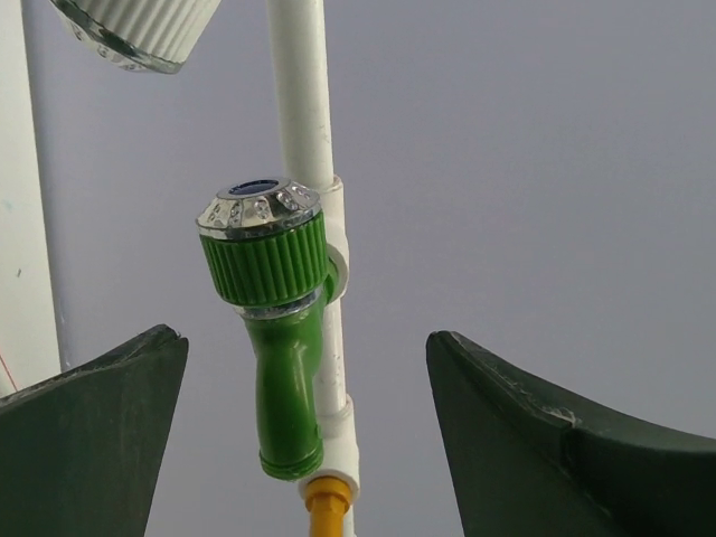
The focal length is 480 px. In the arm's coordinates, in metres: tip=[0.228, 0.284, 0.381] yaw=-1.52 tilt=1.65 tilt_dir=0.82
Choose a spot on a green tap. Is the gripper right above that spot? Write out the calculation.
Green tap: at (276, 337)
Going straight down, the gripper lands at: (304, 325)
Error right in the picture ≈ 0.002 m
Error up in the picture ≈ -0.004 m
Picture right, in the arm's axes = (cos(yaw), sin(yaw)) = (cos(-1.52), sin(-1.52)) = (0.051, -0.999)
Picture up, in the arm's axes = (-sin(yaw), cos(yaw)) = (0.999, 0.051)
Move = error right · picture right + error up · picture up = 0.002 · (0.051, -0.999) + (-0.004) · (0.999, 0.051) = (-0.004, -0.002) m
New position = tip + move = (0.228, 0.284) + (-0.004, -0.002) = (0.224, 0.282) m
Distance to move = √((-0.004)² + (-0.002)²) = 0.004 m
Lined up (within 0.02 m)? 0.004 < 0.02, so yes
